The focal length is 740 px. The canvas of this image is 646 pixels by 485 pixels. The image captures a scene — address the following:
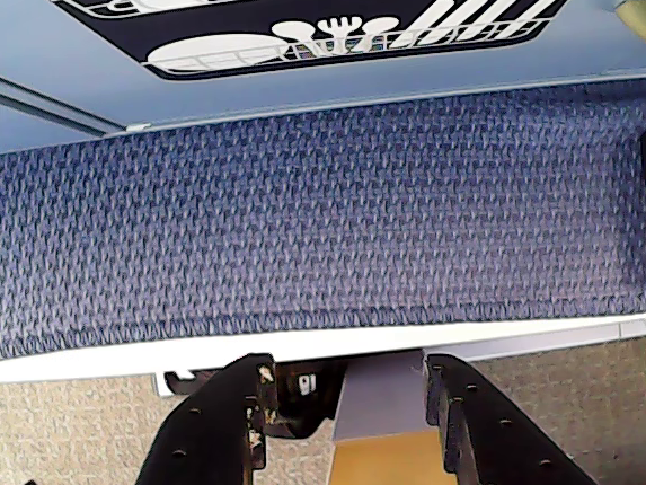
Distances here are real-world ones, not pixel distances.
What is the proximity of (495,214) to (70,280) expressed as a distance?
19.0 centimetres

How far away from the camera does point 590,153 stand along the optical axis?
1.020ft

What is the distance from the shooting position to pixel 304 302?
0.327 m

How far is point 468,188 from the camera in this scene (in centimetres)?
31.7

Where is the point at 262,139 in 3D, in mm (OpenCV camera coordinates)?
(-26, -44, 318)

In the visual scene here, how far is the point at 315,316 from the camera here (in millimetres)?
327

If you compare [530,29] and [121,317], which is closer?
[530,29]

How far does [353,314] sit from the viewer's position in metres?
0.326

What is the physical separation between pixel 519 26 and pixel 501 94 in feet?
0.299

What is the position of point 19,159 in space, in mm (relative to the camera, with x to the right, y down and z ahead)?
(-135, -37, 325)

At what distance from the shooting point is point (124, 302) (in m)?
0.331

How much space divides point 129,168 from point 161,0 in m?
0.153

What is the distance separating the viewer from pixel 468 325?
0.328 metres

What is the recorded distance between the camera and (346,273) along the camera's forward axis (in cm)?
32.4

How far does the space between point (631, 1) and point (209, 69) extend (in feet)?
0.435

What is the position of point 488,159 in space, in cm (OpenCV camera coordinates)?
(7.1, -3.6, 31.5)

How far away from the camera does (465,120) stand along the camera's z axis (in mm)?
313

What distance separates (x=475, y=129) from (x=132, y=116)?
14.3 centimetres

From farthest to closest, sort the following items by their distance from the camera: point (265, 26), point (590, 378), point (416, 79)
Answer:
point (590, 378), point (416, 79), point (265, 26)

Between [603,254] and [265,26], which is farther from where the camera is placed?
[603,254]

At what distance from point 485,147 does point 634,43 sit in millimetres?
81

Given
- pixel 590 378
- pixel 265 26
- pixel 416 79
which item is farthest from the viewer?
pixel 590 378
